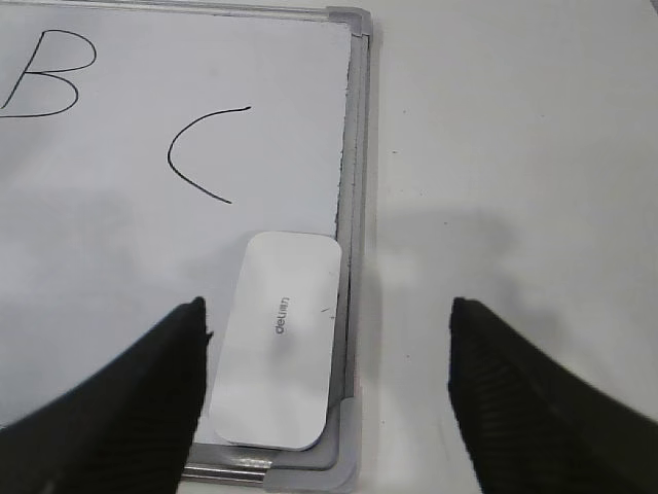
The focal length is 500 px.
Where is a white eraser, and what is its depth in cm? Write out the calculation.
Position in the image: (278, 338)
Endpoints: (264, 446), (285, 231)
Size in the image = √((285 − 264)² + (446 − 231)²) = 216 px
Real size ≈ 13.7 cm
Depth = focal length × real size ÷ size in the image = 500 × 13.7 ÷ 216 = 31.7 cm
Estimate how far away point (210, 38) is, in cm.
51.6
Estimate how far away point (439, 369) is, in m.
0.324
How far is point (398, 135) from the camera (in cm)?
44.6
